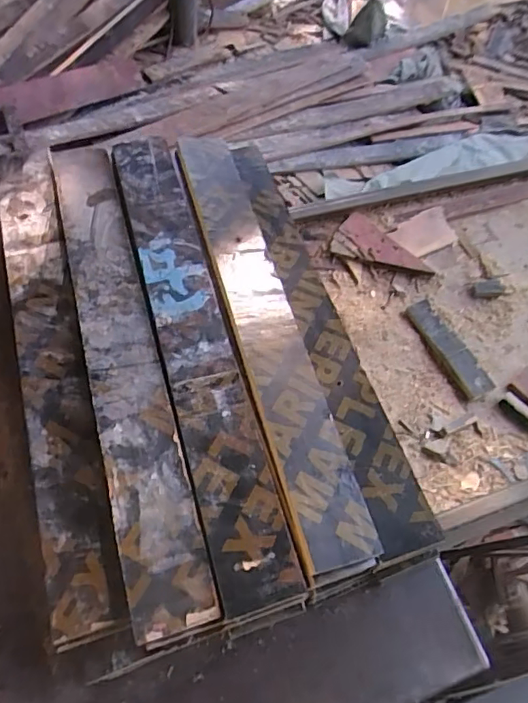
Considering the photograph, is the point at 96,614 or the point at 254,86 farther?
the point at 254,86

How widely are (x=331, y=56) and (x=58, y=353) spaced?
192.9 centimetres

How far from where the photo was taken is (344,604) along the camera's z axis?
0.508 meters

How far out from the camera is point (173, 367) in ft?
1.590

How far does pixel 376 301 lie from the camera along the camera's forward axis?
793 millimetres

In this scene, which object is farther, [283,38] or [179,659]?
[283,38]

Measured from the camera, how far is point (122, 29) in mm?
1757

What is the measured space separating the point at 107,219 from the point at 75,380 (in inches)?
7.23

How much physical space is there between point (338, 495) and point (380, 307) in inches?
15.68

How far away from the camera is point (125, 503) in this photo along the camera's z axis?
0.426 meters

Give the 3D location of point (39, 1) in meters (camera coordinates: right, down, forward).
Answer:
(-0.705, -1.099, 1.708)

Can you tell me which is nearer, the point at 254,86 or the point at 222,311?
the point at 222,311

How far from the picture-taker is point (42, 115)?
1.669 meters

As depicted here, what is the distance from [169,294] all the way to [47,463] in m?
0.186

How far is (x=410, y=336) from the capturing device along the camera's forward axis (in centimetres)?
76.3

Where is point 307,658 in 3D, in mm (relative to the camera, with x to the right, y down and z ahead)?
(39, 273, 484)

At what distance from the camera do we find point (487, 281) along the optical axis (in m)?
0.822

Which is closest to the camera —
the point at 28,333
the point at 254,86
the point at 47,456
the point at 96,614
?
the point at 96,614

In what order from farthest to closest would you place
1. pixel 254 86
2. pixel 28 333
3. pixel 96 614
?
pixel 254 86 > pixel 28 333 > pixel 96 614

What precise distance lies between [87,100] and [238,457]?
1.614 m

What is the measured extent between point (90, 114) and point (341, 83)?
0.883m

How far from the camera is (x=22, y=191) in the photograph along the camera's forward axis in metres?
0.594

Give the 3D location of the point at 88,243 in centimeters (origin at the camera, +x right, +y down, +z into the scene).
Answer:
(-17.8, -11.0, 55.5)
